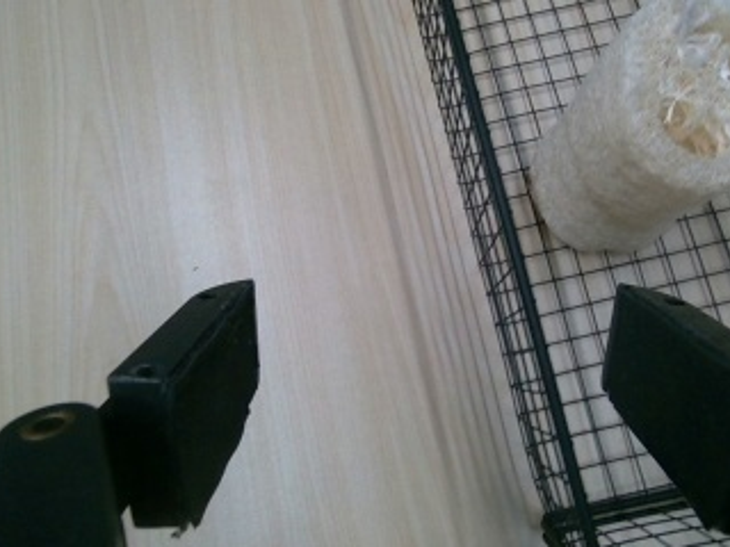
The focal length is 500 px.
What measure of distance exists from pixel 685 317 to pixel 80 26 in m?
0.305

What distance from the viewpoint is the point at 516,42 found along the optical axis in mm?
239

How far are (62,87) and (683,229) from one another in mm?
308

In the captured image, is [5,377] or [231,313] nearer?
[231,313]

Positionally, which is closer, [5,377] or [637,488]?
[637,488]

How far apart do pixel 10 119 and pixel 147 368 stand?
0.258 meters

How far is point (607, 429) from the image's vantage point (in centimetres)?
20.3

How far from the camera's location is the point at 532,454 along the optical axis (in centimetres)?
20.4

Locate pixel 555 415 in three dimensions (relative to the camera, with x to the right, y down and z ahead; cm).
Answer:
(5.4, 4.0, 13.8)

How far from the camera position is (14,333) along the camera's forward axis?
23.4cm

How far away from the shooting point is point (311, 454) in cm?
21.3

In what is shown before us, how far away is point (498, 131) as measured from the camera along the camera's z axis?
0.760 ft

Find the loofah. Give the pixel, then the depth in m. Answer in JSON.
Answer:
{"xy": [662, 126], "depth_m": 0.145}

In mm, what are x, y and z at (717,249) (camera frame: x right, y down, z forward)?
(155, -11, 212)

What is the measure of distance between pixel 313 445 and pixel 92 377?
10.5 cm

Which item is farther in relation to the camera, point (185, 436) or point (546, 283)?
point (546, 283)

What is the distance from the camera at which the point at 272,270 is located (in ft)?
0.751

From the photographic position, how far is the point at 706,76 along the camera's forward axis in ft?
0.470
